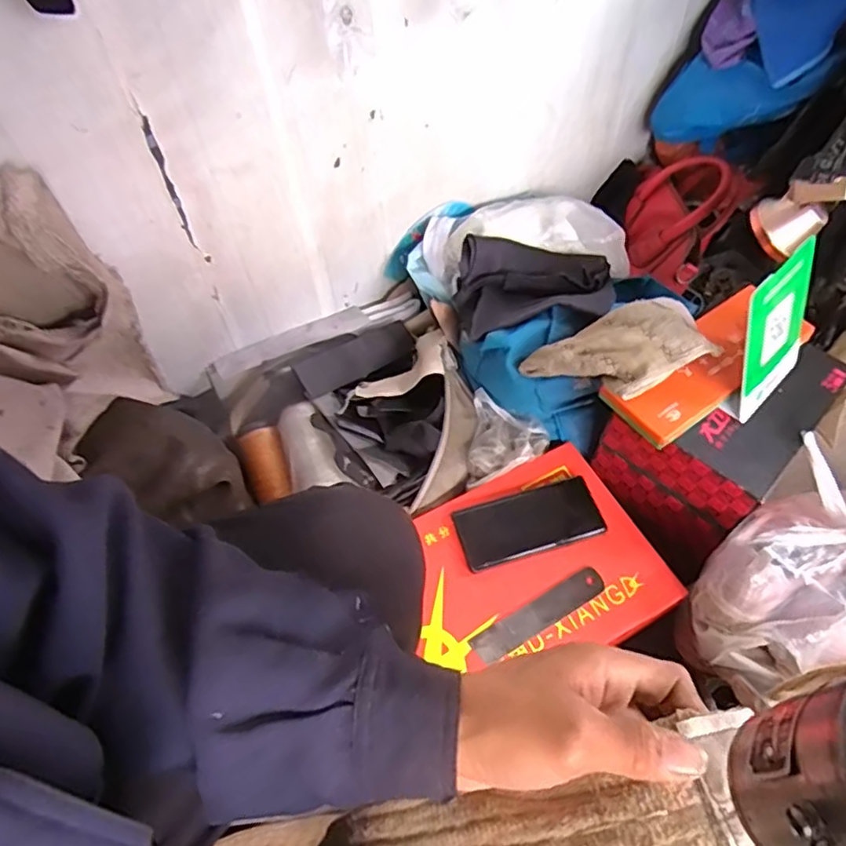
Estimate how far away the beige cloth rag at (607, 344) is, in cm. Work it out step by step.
Edge pixels: (531, 377), (679, 302)
Physical size across the view ≈ 17.6 cm
Apparent size = √((679 - 531)² + (377 - 302)²) = 166 px
Focal length ≈ 610 px
Depth = focal length · physical size / apparent size = 610 · 17.6 / 166 = 64.7 cm
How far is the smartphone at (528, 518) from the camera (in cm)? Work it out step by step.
Edge pixels: (459, 543), (594, 501)
Physical size across the view ≈ 15.7 cm
Apparent size = √((594 - 459)² + (543 - 501)²) = 141 px
Depth = focal length · physical size / apparent size = 610 · 15.7 / 141 = 67.9 cm
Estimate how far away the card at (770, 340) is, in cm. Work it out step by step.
Edge pixels: (814, 236), (740, 422)
Physical size across the view ≈ 19.4 cm
Apparent size = √((814 - 740)² + (422 - 236)²) = 200 px
Depth = focal length · physical size / apparent size = 610 · 19.4 / 200 = 59.2 cm
